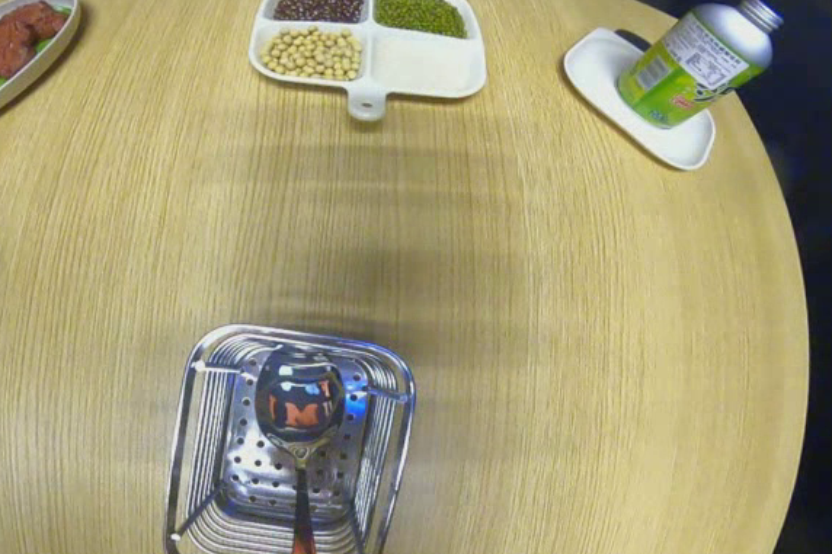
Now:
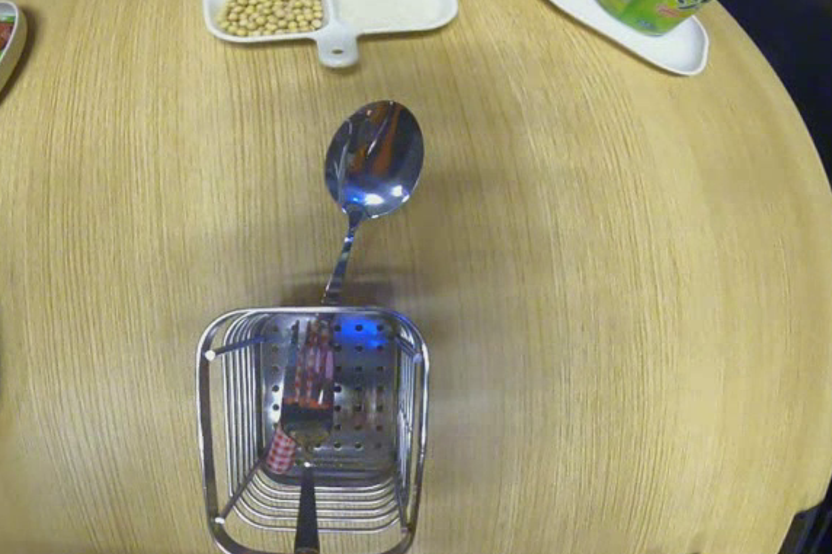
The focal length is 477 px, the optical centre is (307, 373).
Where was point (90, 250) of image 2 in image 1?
[84, 255]
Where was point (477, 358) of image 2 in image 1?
[443, 421]
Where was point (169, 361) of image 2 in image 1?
[139, 377]
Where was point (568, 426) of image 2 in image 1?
[519, 493]
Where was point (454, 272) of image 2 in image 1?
[433, 332]
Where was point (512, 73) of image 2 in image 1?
[524, 152]
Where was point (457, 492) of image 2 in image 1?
[406, 548]
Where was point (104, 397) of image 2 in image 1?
[62, 404]
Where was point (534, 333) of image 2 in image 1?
[500, 400]
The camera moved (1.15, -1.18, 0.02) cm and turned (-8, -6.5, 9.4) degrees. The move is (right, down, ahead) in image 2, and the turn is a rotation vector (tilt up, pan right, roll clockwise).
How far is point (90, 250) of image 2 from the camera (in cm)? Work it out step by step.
In image 1: (84, 255)
Lens distortion: too large to triangulate
Depth ≈ 26.0 cm
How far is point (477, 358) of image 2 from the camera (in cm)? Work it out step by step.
In image 1: (443, 421)
Lens distortion: too large to triangulate
Depth ≈ 23.8 cm
